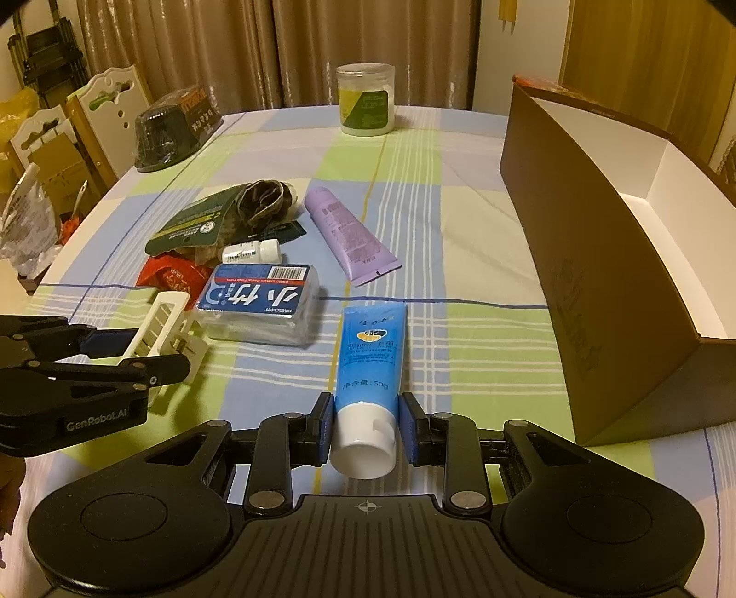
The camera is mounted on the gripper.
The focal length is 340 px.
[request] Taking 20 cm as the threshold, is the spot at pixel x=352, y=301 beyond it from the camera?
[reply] Yes
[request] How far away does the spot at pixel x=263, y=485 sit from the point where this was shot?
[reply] The depth is 6.2 cm.
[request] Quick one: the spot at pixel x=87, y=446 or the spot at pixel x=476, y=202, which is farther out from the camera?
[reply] The spot at pixel x=476, y=202, by depth.
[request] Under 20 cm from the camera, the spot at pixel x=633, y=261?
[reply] Yes
